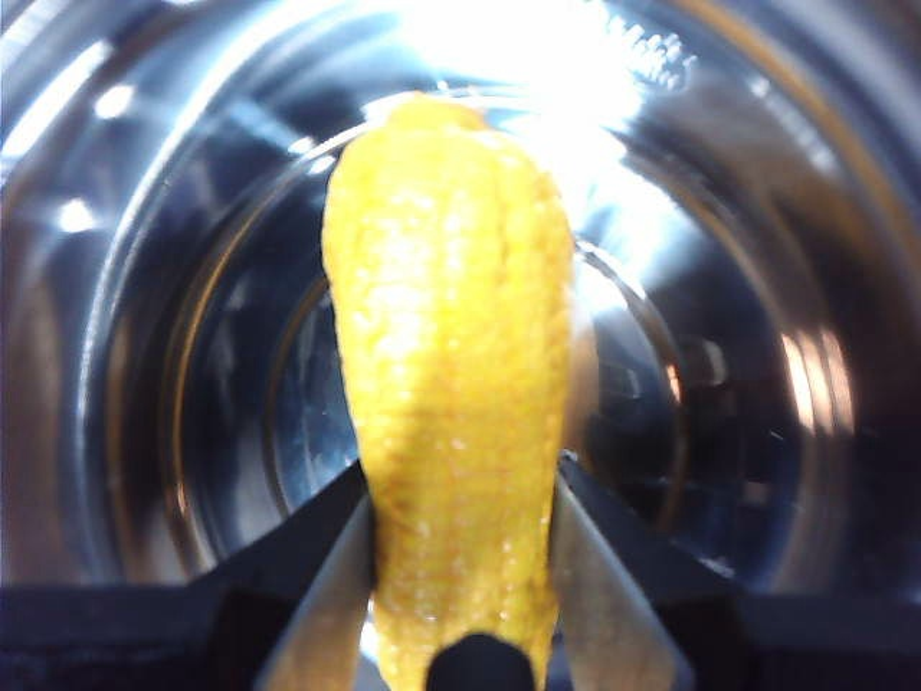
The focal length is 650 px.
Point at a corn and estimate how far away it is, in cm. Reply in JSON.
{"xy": [449, 390], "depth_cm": 10.2}
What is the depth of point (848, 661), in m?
0.054
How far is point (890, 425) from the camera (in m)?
0.126
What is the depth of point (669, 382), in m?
0.173
